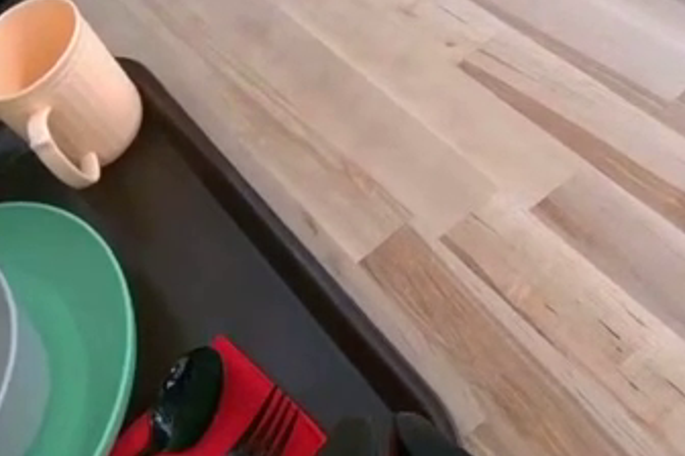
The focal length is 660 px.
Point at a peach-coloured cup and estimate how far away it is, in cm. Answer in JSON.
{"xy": [49, 82], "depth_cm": 39.7}
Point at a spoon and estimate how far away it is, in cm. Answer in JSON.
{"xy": [186, 406], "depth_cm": 35.2}
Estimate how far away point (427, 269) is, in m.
0.370
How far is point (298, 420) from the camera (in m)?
0.346
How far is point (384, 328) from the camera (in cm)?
36.4
